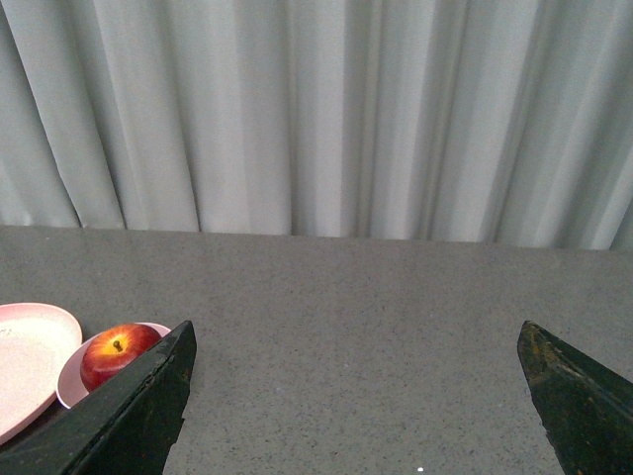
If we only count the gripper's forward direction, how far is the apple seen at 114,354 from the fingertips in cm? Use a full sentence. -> The axial distance from the jaws to the apple seen at 114,354 is 19.7 centimetres.
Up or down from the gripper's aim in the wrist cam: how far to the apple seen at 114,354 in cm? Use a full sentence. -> In the wrist view, the vertical jog that puts the tool tip in line with the apple seen at 114,354 is 21.4 centimetres down.
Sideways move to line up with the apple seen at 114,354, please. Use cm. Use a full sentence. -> Centering the tool tip on the apple seen at 114,354 calls for a sideways translation of 20.5 centimetres to the left.
